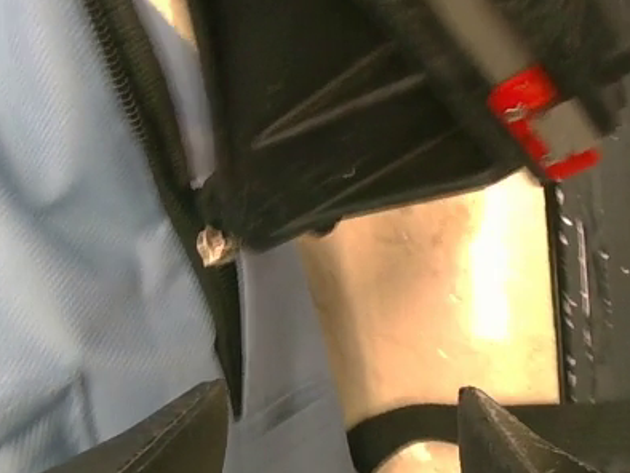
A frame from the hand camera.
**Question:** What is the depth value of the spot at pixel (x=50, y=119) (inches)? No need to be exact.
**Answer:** 7in

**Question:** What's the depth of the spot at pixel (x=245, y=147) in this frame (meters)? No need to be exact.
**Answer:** 0.14m

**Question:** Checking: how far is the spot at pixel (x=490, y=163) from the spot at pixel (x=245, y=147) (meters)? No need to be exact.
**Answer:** 0.05m

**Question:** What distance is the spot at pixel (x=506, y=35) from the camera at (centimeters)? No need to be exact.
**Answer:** 8cm

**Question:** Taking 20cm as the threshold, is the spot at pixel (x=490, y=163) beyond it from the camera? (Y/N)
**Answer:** N

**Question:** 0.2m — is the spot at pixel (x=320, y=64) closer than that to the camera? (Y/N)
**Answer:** Y

